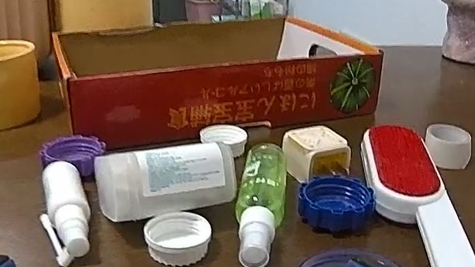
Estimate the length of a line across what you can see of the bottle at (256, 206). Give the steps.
Real span ~ 3.2 cm
Endpoints: (235, 205), (284, 208)
Span in pixels = sqrt((284 - 235)**2 + (208 - 205)**2) = 49 px
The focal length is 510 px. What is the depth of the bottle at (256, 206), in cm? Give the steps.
Depth = focal length * real span / span in pixels = 510 * 3.2 / 49 = 33.3 cm
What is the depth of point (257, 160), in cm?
37.6
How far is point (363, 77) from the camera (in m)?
0.52
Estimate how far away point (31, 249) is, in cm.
32.4
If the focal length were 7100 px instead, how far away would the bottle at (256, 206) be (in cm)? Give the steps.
Depth = focal length * real span / span in pixels = 7100 * 3.2 / 49 = 463.7 cm
